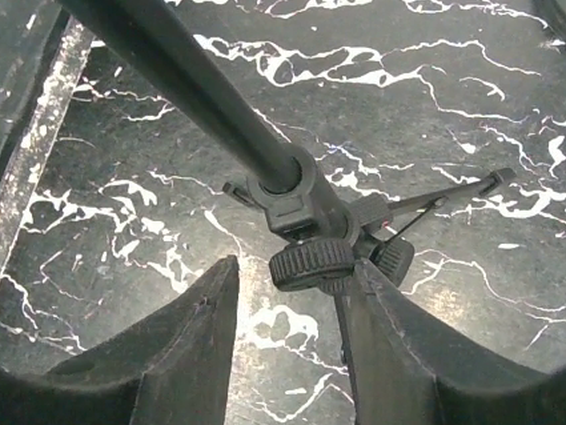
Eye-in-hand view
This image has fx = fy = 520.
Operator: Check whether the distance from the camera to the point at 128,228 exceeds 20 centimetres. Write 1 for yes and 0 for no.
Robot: 1
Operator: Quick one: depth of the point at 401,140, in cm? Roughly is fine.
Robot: Maybe 30 centimetres.
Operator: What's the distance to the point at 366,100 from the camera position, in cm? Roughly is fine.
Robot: It's roughly 31 centimetres from the lens.
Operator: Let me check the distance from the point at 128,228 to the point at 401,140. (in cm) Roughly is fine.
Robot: It's about 17 centimetres.
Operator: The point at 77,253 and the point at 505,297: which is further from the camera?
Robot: I'd go with the point at 77,253.
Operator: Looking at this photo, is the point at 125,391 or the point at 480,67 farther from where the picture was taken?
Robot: The point at 480,67 is deeper.
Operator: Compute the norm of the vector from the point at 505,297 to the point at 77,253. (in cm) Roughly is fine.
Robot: It comes to 25 centimetres.
